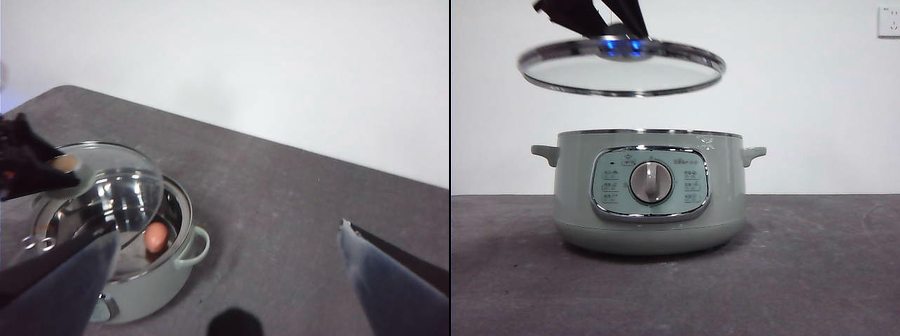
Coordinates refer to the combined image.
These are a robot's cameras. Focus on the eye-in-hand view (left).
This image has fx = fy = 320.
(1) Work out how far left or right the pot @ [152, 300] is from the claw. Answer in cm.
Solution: Left 11.3 cm.
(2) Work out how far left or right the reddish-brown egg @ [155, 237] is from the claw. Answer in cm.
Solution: Left 12.4 cm.
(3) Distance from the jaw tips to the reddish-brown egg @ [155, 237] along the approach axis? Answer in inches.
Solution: 13.4 in.
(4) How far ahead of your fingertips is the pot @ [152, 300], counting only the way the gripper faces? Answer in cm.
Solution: 24.7 cm.
